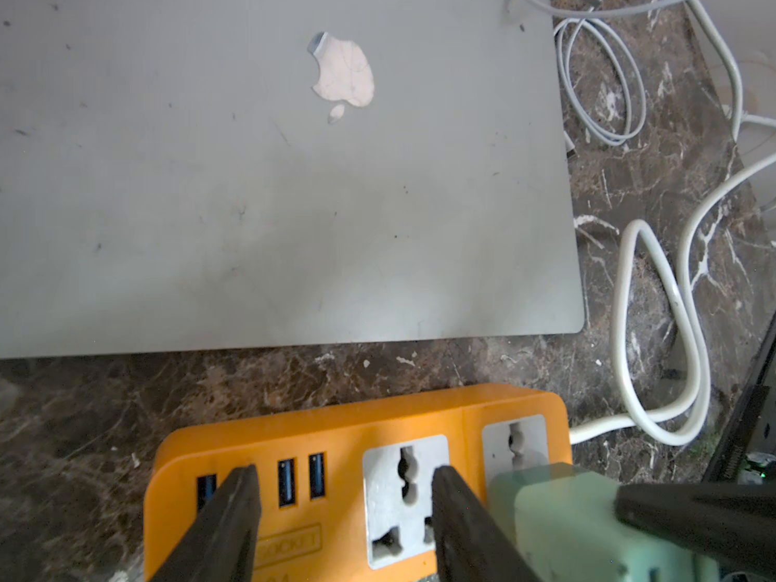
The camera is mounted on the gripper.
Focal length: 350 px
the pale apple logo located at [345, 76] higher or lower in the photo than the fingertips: higher
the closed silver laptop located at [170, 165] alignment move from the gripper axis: left: 5.6 centimetres, up: 7.0 centimetres
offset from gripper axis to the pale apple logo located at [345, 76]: right: 0.2 centimetres, up: 9.6 centimetres
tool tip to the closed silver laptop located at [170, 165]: 10.6 centimetres
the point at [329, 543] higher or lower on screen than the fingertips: lower
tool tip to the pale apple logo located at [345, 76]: 14.6 centimetres
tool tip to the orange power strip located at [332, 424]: 2.2 centimetres
